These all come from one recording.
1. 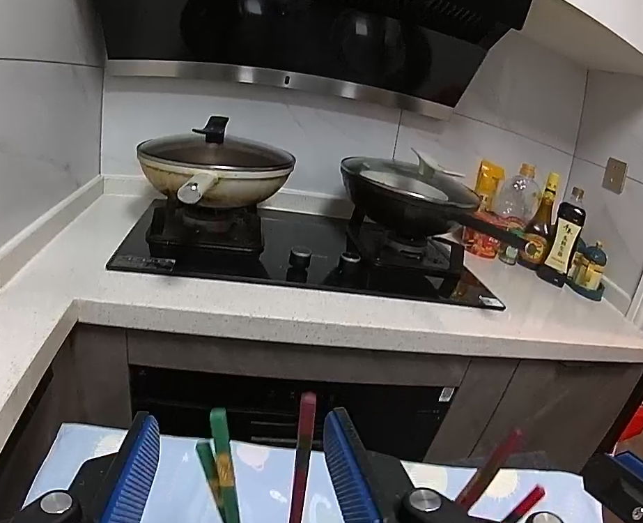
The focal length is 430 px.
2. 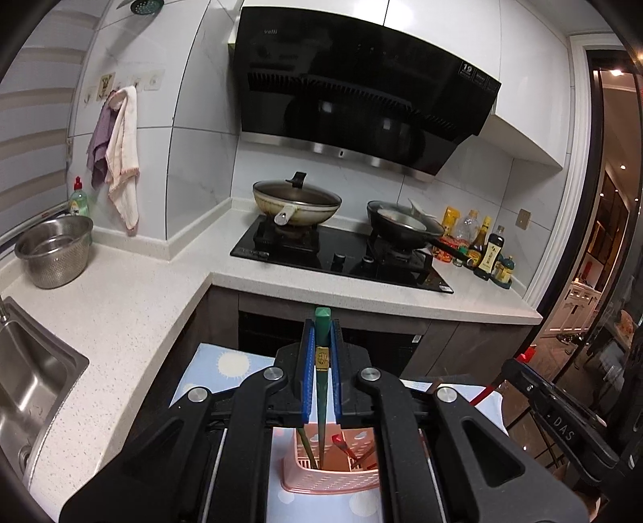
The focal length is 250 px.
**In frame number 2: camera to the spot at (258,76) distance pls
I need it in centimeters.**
Close to 64.5 centimeters.

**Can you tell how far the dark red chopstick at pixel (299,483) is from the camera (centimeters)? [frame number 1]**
Roughly 20.1 centimeters from the viewpoint.

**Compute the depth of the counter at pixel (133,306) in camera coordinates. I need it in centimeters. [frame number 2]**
It's 40.1 centimeters away.

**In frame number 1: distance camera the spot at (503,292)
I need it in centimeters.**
That's 91.2 centimeters.

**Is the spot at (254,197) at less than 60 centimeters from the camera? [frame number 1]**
No.

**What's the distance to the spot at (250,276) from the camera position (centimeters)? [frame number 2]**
Close to 62.3 centimeters.

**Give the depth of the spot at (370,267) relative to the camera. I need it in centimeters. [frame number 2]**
Close to 82.5 centimeters.

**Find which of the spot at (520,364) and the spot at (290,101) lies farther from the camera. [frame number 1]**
The spot at (290,101) is further.

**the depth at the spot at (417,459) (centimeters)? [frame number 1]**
The spot at (417,459) sits about 82.5 centimeters away.

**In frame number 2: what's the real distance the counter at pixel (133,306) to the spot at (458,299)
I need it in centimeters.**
About 94.0 centimeters.

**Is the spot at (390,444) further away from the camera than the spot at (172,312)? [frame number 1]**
Yes.

